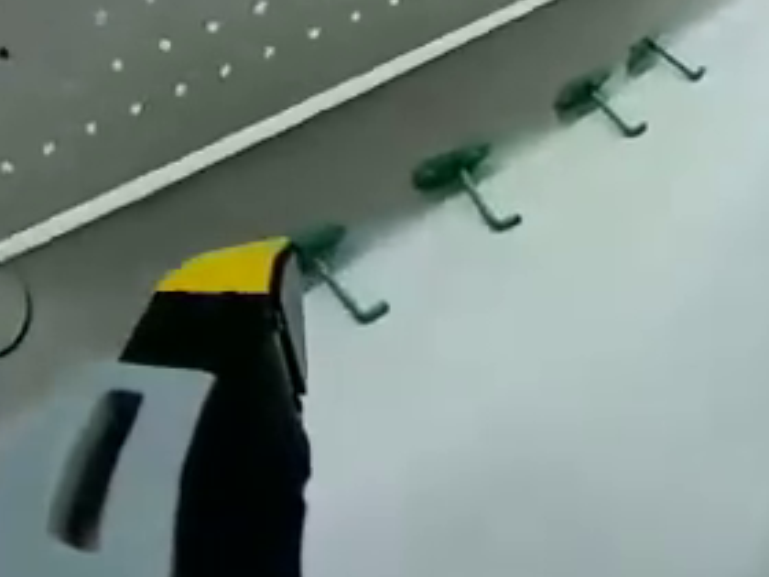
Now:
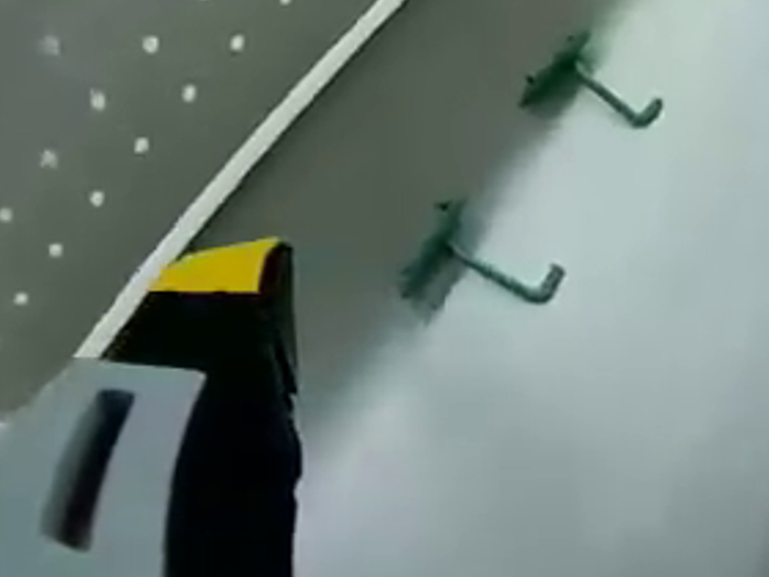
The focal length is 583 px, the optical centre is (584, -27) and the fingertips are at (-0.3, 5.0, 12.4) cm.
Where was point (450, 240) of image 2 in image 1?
[319, 256]
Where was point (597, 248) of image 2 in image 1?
[428, 304]
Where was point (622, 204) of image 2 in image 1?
[457, 279]
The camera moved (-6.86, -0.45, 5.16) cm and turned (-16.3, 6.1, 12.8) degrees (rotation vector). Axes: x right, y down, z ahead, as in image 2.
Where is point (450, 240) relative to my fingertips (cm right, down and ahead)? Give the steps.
Same point in image 1: (319, 256)
Lens distortion: too large to triangulate
Depth by eye ≈ 17.8 cm
Right of the camera ≈ -4.5 cm
Down from the camera ≈ 9.0 cm
Offset = (right, down, depth) − fingertips = (-4.5, 9.0, 17.8) − (-0.3, 5.0, 12.4) = (-4.2, 4.0, 5.4) cm
Would the fingertips close on that exact spot? no
